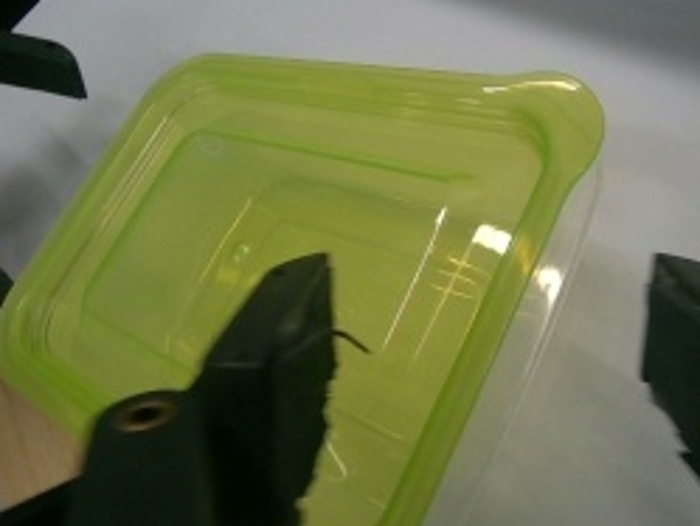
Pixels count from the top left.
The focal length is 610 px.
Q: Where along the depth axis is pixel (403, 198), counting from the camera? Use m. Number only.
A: 0.196
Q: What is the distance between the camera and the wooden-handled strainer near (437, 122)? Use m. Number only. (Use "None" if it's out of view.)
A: None
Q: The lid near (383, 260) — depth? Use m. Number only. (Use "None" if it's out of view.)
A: 0.190
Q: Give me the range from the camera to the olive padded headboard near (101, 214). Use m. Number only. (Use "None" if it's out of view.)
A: None
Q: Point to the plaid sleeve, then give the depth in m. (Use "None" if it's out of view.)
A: None
